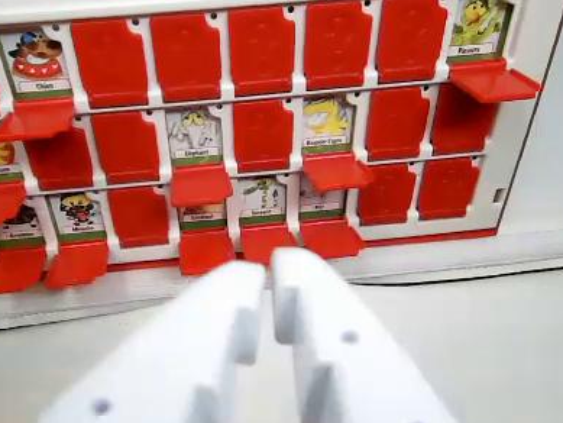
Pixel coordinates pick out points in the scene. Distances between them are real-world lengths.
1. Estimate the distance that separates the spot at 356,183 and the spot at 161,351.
0.16 meters.
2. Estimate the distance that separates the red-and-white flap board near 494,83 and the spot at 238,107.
0.11 meters.
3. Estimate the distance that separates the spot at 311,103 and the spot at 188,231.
0.09 meters.
